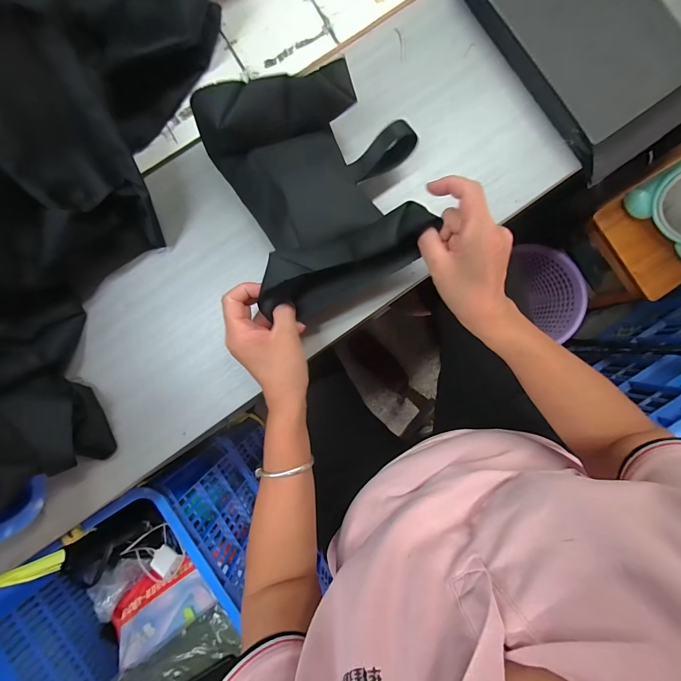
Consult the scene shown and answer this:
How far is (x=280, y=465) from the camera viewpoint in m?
0.338

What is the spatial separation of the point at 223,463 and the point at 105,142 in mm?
666

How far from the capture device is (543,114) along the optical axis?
0.396 meters

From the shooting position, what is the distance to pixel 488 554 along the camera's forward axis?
0.766 feet

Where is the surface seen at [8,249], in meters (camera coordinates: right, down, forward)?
(-0.320, -0.087, 0.318)

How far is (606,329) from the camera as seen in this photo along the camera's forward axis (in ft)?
3.271

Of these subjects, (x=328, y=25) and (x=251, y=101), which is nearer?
(x=251, y=101)

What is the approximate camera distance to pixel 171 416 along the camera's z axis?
40.0 cm

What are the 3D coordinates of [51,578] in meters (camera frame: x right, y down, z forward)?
(-0.593, 0.487, 0.678)

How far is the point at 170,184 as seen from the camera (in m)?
0.404

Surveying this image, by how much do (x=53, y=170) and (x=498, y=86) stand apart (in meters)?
0.492

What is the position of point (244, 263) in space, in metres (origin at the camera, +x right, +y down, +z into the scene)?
(-0.116, -0.094, 0.401)

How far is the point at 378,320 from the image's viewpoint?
1096 mm

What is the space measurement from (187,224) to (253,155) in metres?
0.129

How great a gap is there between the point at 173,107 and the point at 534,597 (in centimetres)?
56.9

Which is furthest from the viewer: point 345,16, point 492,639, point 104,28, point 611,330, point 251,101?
point 611,330

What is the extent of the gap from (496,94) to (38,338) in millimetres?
599

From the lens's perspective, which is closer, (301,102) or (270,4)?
(301,102)

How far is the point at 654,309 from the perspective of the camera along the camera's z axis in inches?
36.18

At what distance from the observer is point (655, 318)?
893 mm

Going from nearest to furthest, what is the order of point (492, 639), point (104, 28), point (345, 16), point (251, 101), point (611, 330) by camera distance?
point (492, 639)
point (251, 101)
point (104, 28)
point (345, 16)
point (611, 330)

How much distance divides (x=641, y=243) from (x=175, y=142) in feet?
2.814

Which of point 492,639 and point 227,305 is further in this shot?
point 227,305
